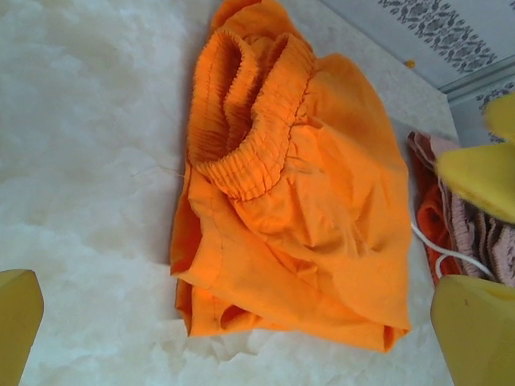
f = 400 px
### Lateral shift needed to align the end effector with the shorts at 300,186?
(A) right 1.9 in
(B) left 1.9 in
A

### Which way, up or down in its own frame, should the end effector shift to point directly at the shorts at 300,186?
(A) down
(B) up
A

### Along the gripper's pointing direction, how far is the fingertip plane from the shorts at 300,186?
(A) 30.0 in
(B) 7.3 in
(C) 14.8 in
B

